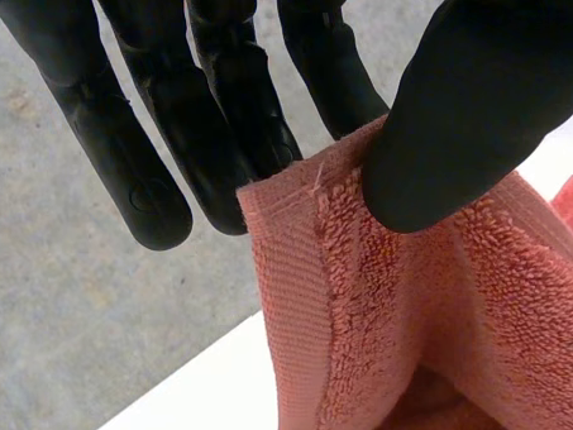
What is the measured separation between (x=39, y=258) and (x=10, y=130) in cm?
16.6

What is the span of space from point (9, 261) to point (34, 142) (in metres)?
0.156

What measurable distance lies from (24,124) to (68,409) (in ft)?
1.241

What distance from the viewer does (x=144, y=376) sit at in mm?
684

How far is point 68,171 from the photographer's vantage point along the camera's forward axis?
65.6 centimetres

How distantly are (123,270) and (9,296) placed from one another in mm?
143

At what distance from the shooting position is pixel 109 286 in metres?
0.671

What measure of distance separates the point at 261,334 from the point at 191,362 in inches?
4.76

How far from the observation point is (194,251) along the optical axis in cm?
70.6

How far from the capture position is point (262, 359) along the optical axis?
56.8 cm

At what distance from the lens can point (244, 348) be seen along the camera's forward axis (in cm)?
63.0

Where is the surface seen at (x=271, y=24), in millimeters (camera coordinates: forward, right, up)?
(740, -22, 278)

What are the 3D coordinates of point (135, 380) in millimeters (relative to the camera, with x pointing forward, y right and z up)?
(680, -209, -230)

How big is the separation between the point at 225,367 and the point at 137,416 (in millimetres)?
137

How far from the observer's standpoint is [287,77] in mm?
749

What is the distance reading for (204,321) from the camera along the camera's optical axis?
710 millimetres

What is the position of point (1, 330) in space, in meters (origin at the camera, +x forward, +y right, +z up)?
(0.630, -0.365, -0.149)

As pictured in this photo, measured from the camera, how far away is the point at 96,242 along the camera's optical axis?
666 millimetres
